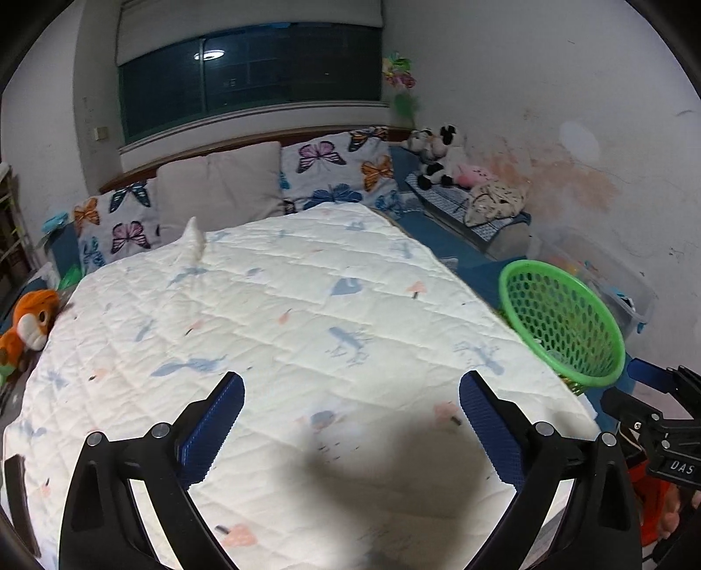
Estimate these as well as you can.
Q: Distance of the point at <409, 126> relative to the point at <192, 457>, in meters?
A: Roughly 1.926 m
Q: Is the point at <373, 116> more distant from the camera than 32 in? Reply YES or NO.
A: YES
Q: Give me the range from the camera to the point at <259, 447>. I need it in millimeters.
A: Roughly 198 mm
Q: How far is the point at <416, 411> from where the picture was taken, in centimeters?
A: Roughly 22.5 cm
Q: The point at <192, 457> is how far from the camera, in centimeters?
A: Roughly 6.0 cm
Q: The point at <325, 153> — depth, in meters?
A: Roughly 1.059 m
